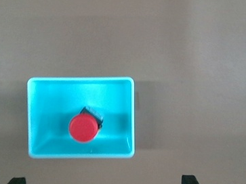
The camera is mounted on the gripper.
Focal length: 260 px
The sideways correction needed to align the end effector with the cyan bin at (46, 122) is 10.9 cm to the left.
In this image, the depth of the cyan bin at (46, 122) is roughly 41.2 cm.
